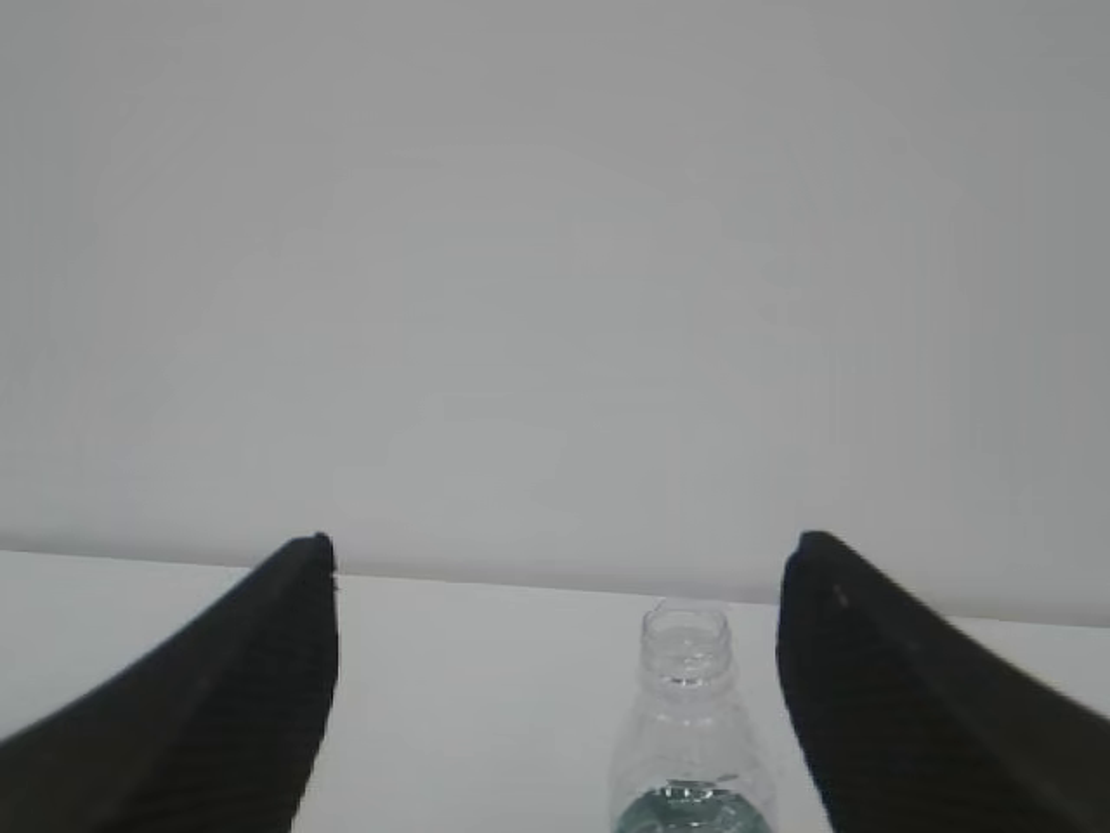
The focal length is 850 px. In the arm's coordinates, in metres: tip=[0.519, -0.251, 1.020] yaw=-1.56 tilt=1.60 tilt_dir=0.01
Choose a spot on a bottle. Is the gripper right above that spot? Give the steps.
Bottle: pixel (687, 771)
Where the gripper would land: below the picture
Offset right in the picture ≈ 0.045 m
Offset up in the picture ≈ 0.111 m
Picture right, in the arm's axes = (cos(yaw), sin(yaw)) = (cos(-1.56), sin(-1.56)) = (0.011, -1.000)
Picture up, in the arm's axes = (-sin(yaw), cos(yaw)) = (1.000, 0.011)
Move = offset right · picture right + offset up · picture up = 0.045 · (0.011, -1.000) + 0.111 · (1.000, 0.011) = (0.111, -0.044) m
New position = tip + move = (0.519, -0.251) + (0.111, -0.044) = (0.630, -0.295) m
Length of the move = √(0.111² + (-0.044)²) = 0.119 m
Lined up (within 0.02 m)? 0.119 ≥ 0.02, so no
